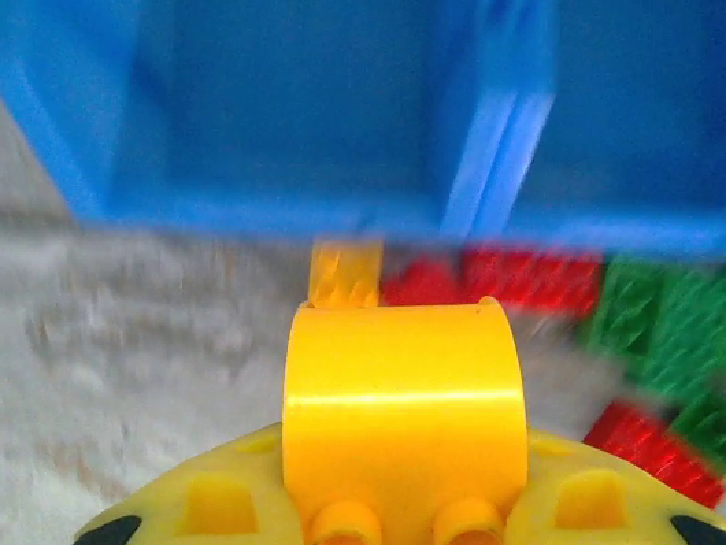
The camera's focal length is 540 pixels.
Q: Camera distance of the blue tray near column 278, row 95? Tell me briefly.
A: 266 mm from the camera.
Q: How far is pixel column 300, row 301 from where the picture was taken? Tell me briefly.
A: Looks like 266 mm.
Q: Let me know whether the yellow lego near column 400, row 397 is farther from the camera than 100 mm. Write 1 for yes and 0 for no.
A: 0
Q: Could you estimate how far pixel column 632, row 311 is from the camera? Tell me briefly.
A: Roughly 249 mm from the viewpoint.
Q: Depth reading at pixel column 693, row 280? Tell me briefly.
A: 251 mm from the camera.
Q: What's the camera's distance to pixel column 196, row 474? Answer in a sentence.
A: Its depth is about 73 mm.
Q: Tell me the distance from the viewpoint to pixel column 40, row 425. Answer in a sentence.
A: The camera is 262 mm from pixel column 40, row 425.
Q: Give me the range from the camera to pixel column 565, row 258. Answer in a sentence.
A: It's 248 mm away.
